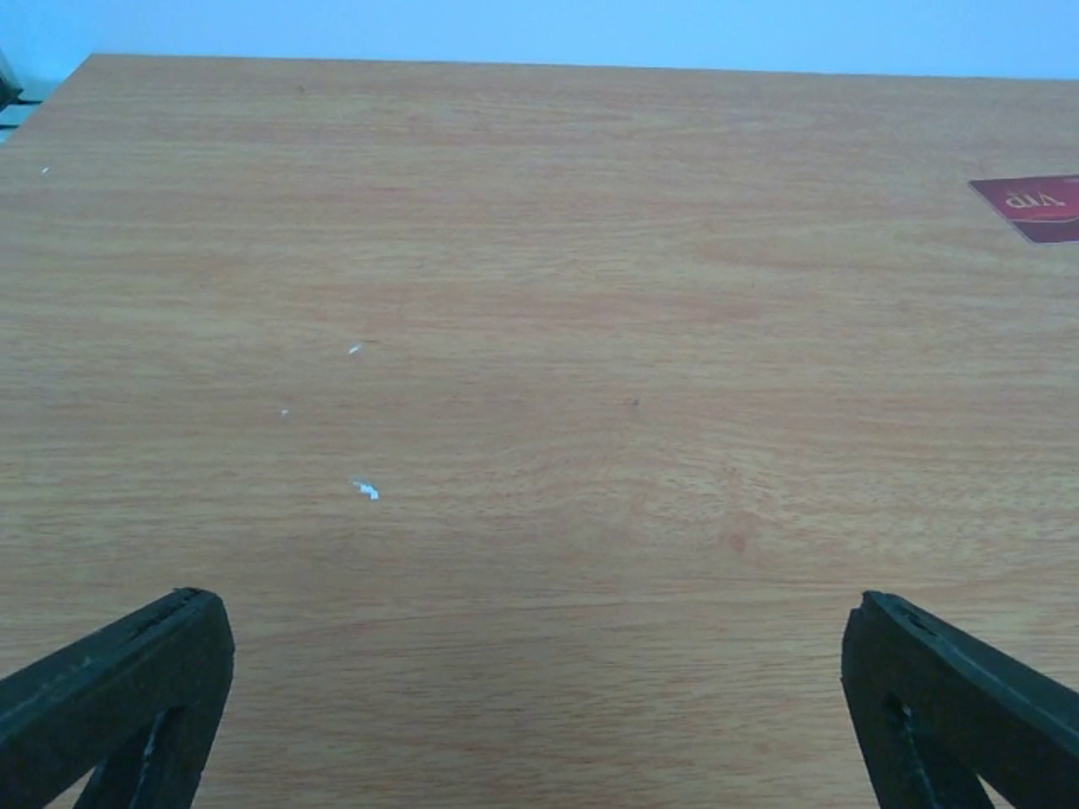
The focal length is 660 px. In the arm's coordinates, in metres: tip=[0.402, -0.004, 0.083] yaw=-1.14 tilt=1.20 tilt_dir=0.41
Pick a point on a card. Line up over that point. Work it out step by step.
Card: pixel (1039, 206)
Spot straight below the gripper: (521, 771)
Gap right in the picture ≈ 0.248 m
Gap up in the picture ≈ 0.250 m
Picture right, in the arm's axes = (cos(yaw), sin(yaw)) = (cos(-1.14), sin(-1.14)) = (0.418, -0.909)
Picture up, in the arm's axes = (-sin(yaw), cos(yaw)) = (0.909, 0.418)
Move = gap right × picture right + gap up × picture up = 0.248 × (0.418, -0.909) + 0.250 × (0.909, 0.418) = (0.331, -0.121) m
New position = tip + move = (0.402, -0.004) + (0.331, -0.121) = (0.733, -0.125) m
Distance to move = √(0.331² + (-0.121)²) = 0.352 m
Lined up before the move (within 0.02 m)? 0.352 ≥ 0.02, so no
